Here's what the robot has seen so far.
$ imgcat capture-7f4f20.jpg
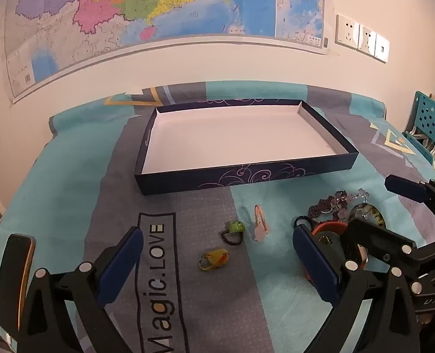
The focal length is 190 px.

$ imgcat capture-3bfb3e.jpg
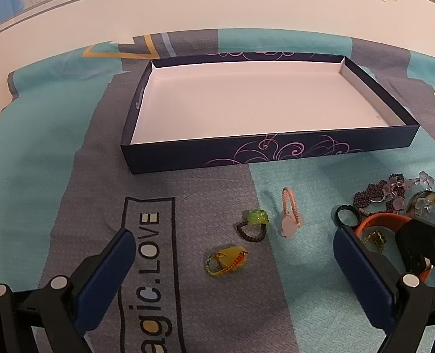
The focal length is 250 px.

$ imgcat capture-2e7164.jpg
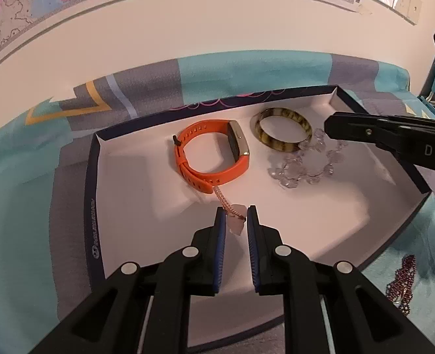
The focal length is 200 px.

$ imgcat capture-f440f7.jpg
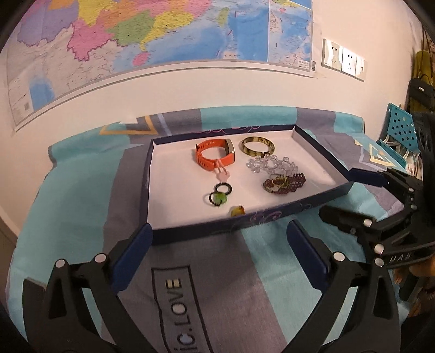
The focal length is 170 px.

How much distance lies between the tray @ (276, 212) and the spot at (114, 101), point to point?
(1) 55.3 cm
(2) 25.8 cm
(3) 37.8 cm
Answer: 3
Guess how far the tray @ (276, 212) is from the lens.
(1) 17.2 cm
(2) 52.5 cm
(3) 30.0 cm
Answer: 1
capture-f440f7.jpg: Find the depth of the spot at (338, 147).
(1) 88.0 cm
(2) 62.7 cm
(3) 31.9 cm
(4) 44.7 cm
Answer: 3
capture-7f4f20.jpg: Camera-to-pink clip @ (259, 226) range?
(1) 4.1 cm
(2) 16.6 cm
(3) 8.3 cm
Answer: 2
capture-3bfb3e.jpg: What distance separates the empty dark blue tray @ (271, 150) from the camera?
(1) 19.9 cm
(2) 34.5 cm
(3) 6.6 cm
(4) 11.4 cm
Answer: 1
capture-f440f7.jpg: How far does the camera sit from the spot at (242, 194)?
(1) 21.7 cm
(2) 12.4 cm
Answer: 1
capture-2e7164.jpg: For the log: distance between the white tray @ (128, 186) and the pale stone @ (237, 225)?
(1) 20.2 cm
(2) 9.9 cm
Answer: 2
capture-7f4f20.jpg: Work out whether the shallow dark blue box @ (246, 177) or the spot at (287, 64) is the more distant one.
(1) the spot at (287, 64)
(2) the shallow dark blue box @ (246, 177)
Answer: 1
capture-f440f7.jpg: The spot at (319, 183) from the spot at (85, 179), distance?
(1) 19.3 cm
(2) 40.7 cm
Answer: 2
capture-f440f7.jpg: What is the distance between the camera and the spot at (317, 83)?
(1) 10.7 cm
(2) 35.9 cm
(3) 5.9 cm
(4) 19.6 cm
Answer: 2
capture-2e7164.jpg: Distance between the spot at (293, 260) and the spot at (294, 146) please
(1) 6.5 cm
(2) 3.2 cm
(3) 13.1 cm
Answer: 3
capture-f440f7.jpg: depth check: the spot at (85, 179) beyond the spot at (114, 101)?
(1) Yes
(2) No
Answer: 2
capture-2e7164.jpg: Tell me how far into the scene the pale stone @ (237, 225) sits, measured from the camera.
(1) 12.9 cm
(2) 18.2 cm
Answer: 1
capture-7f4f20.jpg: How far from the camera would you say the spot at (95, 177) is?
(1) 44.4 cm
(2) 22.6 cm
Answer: 2
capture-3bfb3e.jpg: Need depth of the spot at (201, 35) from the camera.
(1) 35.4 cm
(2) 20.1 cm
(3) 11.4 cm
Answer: 1
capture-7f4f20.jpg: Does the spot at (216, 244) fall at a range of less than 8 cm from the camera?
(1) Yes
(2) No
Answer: 2
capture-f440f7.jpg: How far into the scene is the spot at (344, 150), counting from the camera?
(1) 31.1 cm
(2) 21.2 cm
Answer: 1
